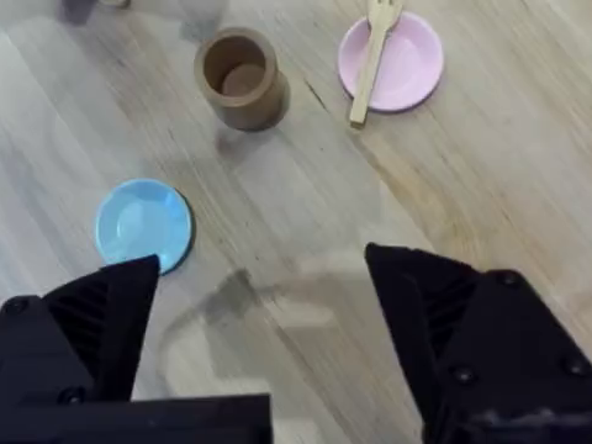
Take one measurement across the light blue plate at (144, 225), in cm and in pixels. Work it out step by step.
Actual size ≈ 8.2 cm
Edge pixels: (97, 215), (194, 233)
Size in the image = √((194 - 97)² + (233 - 215)²) = 99 px
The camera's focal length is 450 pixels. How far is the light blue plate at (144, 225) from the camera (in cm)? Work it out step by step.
Distance from the camera = focal length × actual size / size in the image = 450 × 8.2 / 99 = 37.3 cm
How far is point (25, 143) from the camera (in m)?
0.386
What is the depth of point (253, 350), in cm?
34.9
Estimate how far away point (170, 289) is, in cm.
36.1
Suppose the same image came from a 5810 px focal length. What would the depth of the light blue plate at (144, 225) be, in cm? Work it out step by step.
Distance from the camera = focal length × actual size / size in the image = 5810 × 8.2 / 99 = 481.2 cm
